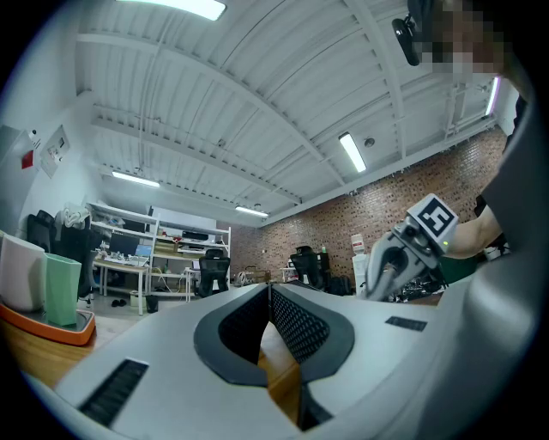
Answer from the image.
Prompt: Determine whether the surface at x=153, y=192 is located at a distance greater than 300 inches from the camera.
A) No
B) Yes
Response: A

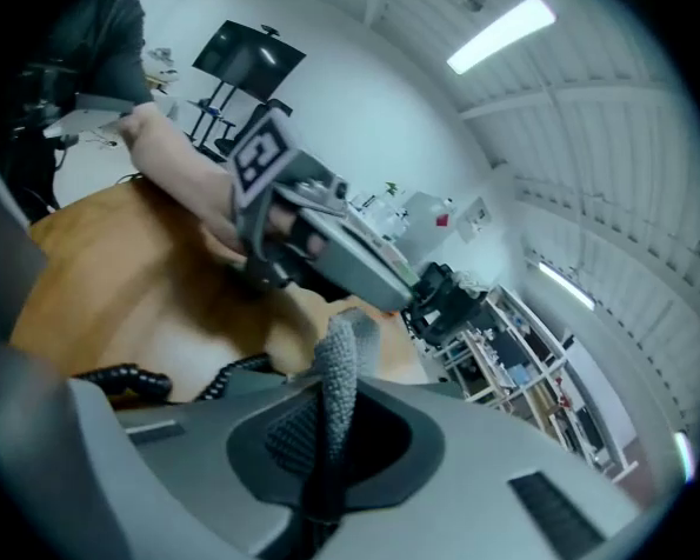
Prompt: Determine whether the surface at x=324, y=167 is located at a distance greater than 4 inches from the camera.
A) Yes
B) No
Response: A

